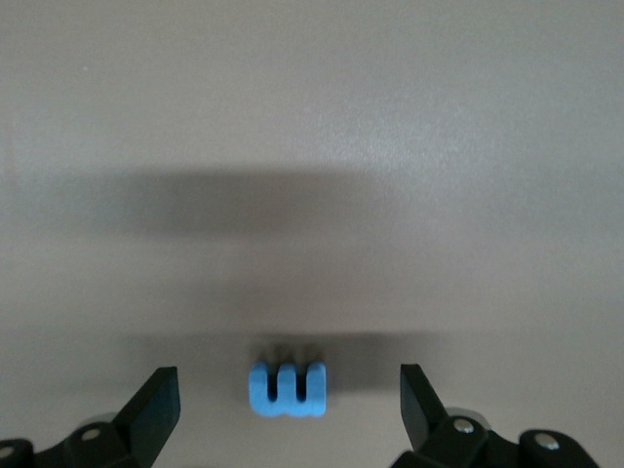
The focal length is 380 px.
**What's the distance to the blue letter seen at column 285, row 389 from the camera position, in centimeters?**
17.6

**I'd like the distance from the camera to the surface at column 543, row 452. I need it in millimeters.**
91

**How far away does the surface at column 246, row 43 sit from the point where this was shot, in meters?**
0.161

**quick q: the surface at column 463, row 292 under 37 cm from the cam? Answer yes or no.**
yes

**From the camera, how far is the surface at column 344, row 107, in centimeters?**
16.4

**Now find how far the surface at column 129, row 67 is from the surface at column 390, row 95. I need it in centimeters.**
11.5

